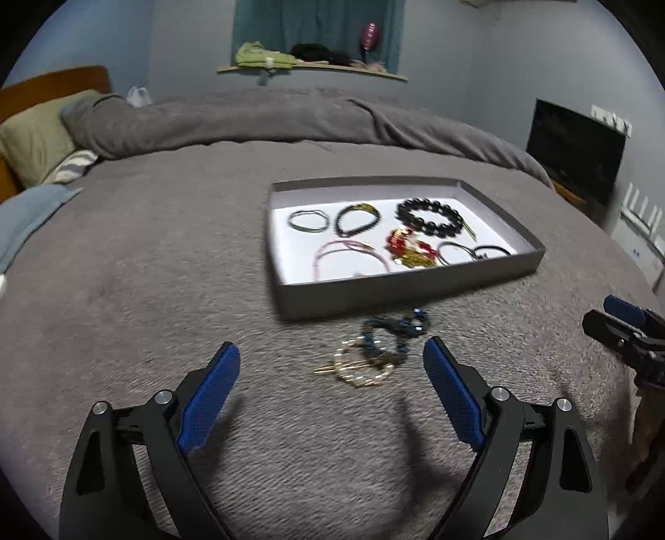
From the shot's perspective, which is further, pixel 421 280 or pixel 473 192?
pixel 473 192

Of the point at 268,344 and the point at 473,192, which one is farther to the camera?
the point at 473,192

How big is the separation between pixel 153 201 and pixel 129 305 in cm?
23.3

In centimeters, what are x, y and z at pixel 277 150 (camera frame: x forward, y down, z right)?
(52.4, -28.1, -12.5)

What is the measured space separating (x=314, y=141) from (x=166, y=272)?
0.532 m

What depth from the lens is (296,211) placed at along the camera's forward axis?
0.305 meters

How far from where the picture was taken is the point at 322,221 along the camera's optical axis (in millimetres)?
291

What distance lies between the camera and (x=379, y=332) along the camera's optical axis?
178 mm

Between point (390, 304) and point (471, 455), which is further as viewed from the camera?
point (390, 304)

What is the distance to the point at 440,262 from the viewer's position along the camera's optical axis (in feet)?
0.795

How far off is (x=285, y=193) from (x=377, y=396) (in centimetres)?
25.7

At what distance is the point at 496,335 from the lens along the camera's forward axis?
172 mm

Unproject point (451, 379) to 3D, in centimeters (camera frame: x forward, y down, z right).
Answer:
(8.1, 3.8, 4.4)

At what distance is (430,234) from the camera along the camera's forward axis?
28.3 centimetres

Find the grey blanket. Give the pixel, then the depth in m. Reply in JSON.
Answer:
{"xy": [166, 290], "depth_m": 0.190}

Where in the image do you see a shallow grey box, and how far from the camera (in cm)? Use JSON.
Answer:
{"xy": [399, 286], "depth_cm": 18.0}

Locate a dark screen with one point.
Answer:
(576, 149)

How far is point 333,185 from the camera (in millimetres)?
317

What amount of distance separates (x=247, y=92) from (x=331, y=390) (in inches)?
48.03

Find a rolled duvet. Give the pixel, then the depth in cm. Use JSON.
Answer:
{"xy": [249, 120], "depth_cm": 57.9}

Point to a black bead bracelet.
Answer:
[430, 215]

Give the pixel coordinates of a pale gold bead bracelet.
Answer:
(358,365)

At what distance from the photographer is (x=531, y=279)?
8.90 inches
